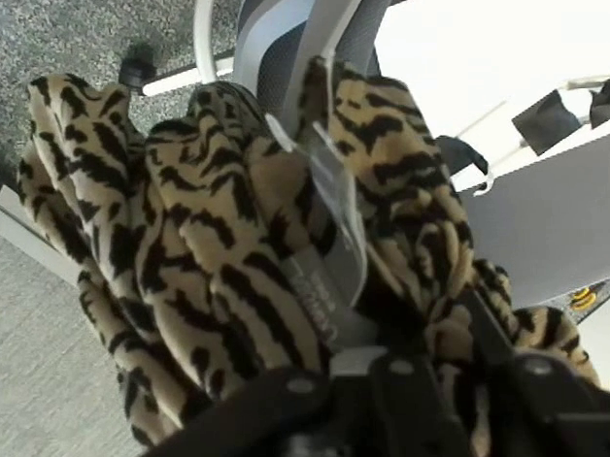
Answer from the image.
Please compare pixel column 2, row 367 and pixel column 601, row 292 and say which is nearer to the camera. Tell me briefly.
That would be pixel column 2, row 367.
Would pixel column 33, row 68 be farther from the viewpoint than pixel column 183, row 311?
yes
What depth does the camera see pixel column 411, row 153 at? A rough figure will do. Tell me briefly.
Its depth is about 170 mm.
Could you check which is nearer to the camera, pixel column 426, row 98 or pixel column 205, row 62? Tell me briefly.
Closer: pixel column 426, row 98
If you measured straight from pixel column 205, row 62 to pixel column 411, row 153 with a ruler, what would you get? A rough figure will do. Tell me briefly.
My estimate is 1063 mm.
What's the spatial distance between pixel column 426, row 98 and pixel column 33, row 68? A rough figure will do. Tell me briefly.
They're about 905 mm apart.
